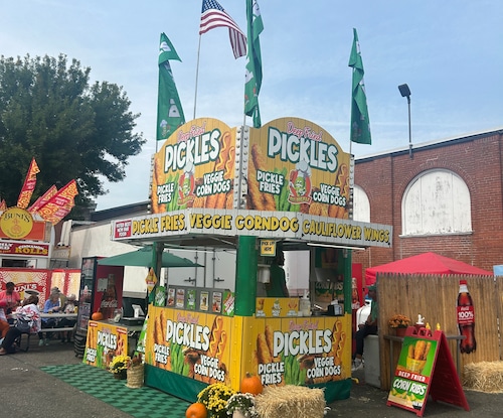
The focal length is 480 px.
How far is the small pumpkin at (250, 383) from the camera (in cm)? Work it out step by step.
Edge pixels: (240, 387), (263, 387)
Actual size ≈ 29.3 cm
Apparent size = 263 − 240 = 23 px
Depth = focal length × actual size ÷ apparent size = 480 × 29.3 ÷ 23 = 611.5 cm
